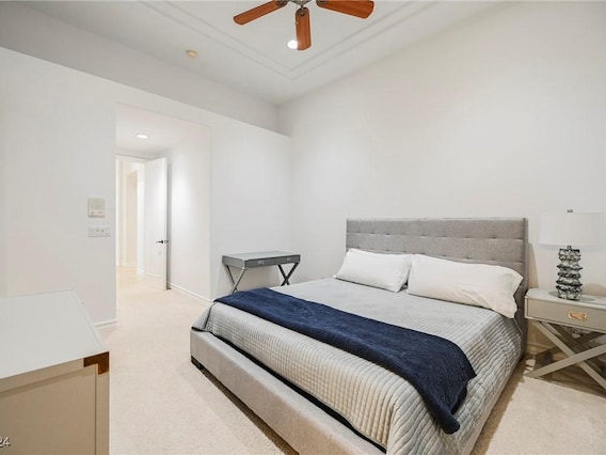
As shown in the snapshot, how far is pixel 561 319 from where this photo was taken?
6.92 ft

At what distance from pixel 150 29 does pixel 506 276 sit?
4094mm

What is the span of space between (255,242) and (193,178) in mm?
1285

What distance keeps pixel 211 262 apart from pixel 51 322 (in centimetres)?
279

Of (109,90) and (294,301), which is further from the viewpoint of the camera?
(109,90)

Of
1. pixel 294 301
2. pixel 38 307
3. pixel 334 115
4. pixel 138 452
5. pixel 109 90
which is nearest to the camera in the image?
pixel 38 307

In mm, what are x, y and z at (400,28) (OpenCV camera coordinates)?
(982, -2015, 3020)

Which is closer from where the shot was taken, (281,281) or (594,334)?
(594,334)

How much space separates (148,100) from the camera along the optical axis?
3.20 meters

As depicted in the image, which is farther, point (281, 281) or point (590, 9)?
point (281, 281)

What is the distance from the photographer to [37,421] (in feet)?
2.56

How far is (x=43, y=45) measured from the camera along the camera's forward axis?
9.34 ft

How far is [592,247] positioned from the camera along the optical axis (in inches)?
93.1

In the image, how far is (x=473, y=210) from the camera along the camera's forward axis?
116 inches

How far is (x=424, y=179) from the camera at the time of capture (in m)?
3.26

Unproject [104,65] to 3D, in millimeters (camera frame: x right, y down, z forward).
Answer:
(-2256, -1829, 3234)

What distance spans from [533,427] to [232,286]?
11.0 feet

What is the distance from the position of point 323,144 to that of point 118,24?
2722mm

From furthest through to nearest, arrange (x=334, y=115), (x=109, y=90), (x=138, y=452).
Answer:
(x=334, y=115)
(x=109, y=90)
(x=138, y=452)

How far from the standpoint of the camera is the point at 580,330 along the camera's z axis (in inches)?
94.3

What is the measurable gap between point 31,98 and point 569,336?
189 inches

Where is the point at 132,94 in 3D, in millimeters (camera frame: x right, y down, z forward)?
(-1823, -1419, 3067)

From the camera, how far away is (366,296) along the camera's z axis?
2.57 metres
